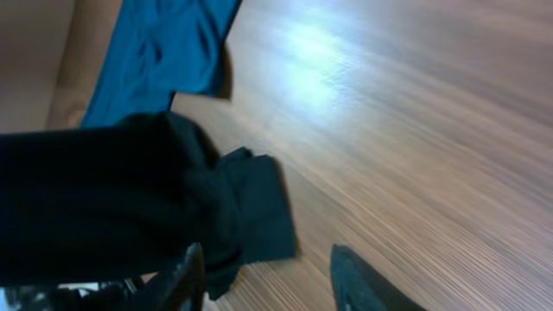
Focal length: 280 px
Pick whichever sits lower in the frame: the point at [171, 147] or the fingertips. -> the fingertips
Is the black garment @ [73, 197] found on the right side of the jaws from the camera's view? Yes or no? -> no
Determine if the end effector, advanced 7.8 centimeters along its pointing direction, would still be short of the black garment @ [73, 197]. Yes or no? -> yes
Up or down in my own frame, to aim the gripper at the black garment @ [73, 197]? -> down
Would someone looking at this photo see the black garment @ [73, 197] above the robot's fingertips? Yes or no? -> yes
